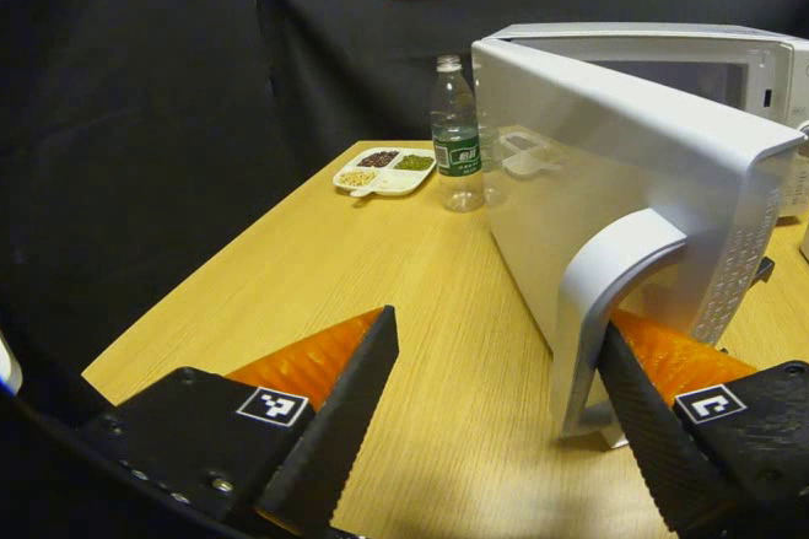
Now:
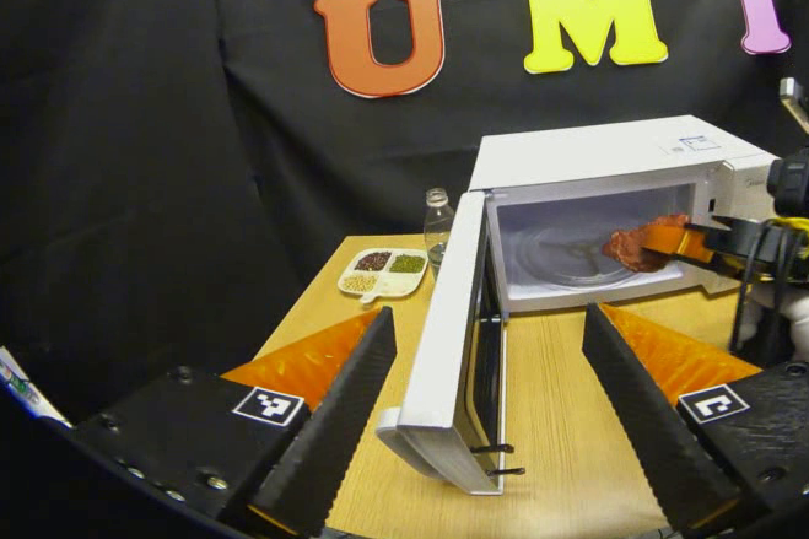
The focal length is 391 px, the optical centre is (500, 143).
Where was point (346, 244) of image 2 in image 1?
[353, 148]
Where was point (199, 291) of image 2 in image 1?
[193, 193]
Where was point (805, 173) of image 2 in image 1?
moved
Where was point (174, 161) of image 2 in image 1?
[189, 54]
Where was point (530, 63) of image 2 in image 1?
out of view
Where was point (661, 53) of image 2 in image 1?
out of view
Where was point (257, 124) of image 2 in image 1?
[279, 25]
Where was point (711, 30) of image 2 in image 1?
out of view
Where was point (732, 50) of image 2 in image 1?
out of view
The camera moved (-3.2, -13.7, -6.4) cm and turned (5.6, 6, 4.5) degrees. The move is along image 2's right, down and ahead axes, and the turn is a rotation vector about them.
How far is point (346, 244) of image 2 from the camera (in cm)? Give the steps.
In image 1: (353, 148)
Lens distortion: too large to triangulate
Depth by eye ≈ 76.7 cm
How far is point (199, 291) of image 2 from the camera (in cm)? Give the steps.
In image 1: (193, 193)
Lens distortion: too large to triangulate
Depth by eye ≈ 60.2 cm
